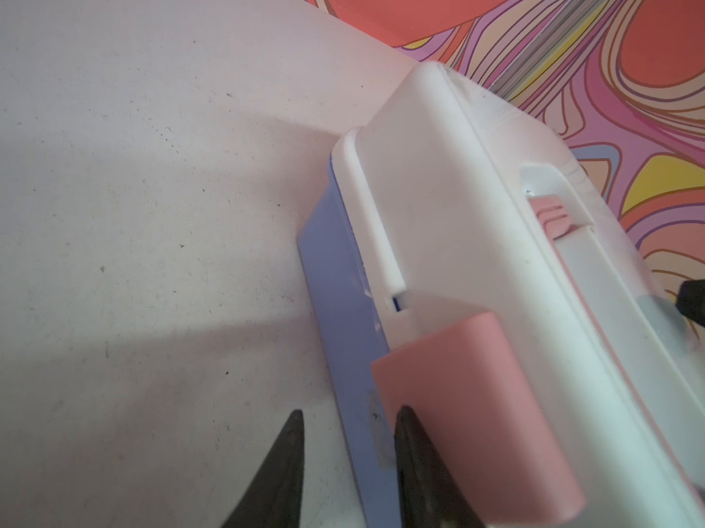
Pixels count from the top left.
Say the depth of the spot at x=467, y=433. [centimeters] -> 8.0 centimeters
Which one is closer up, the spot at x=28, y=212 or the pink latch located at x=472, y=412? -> the pink latch located at x=472, y=412
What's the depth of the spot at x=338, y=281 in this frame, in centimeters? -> 15.6 centimeters
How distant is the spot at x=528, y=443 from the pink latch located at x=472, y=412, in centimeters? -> 1.3 centimeters
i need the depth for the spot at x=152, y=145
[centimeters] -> 17.8 centimeters
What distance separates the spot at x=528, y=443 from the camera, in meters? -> 0.073 meters
